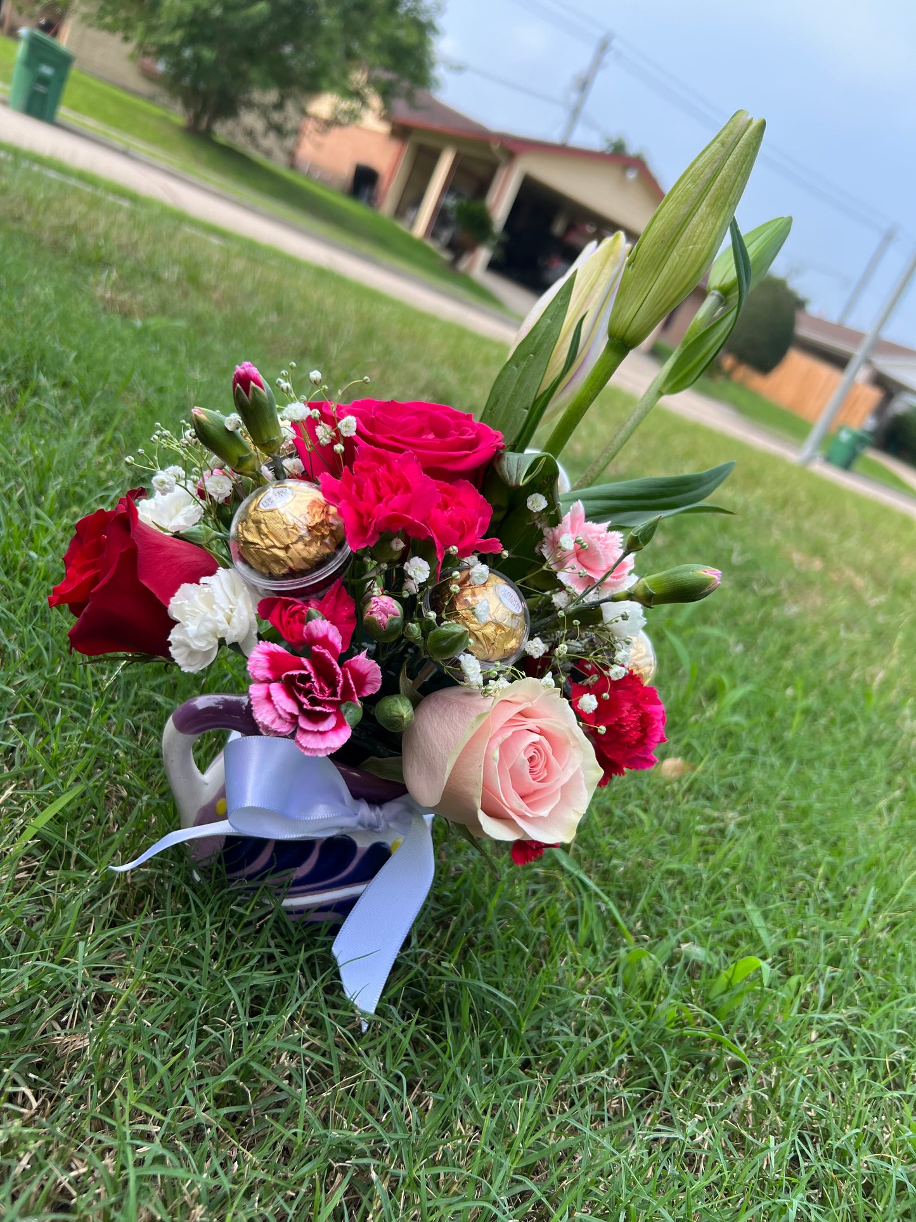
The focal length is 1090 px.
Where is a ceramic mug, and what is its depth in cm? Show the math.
Location: (263, 859)
Edge pixels: (165, 730), (361, 893)
Apparent size = sqrt((361 - 165)^2 + (893 - 730)^2) = 255 px
Real size: about 8.4 cm
Depth = focal length * real size / apparent size = 1090 * 8.4 / 255 = 35.9 cm
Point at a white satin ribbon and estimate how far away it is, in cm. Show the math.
Location: (321, 814)
Edge pixels: (226, 746), (409, 929)
Apparent size = sqrt((409 - 226)^2 + (929 - 746)^2) = 259 px
Real size: about 8.0 cm
Depth = focal length * real size / apparent size = 1090 * 8.0 / 259 = 33.7 cm
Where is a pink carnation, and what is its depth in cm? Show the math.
Location: (309, 689)
Edge pixels: (255, 720), (366, 656)
Apparent size = sqrt((366 - 255)^2 + (720 - 656)^2) = 128 px
Real size: about 3.4 cm
Depth = focal length * real size / apparent size = 1090 * 3.4 / 128 = 29.0 cm
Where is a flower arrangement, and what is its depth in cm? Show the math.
Location: (421, 589)
Edge pixels: (134, 864), (757, 125)
Apparent size = sqrt((757 - 134)^2 + (864 - 125)^2) = 967 px
Real size: about 29.1 cm
Depth = focal length * real size / apparent size = 1090 * 29.1 / 967 = 32.8 cm
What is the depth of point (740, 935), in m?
0.493
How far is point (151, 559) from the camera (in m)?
0.313
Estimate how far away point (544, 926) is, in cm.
44.1
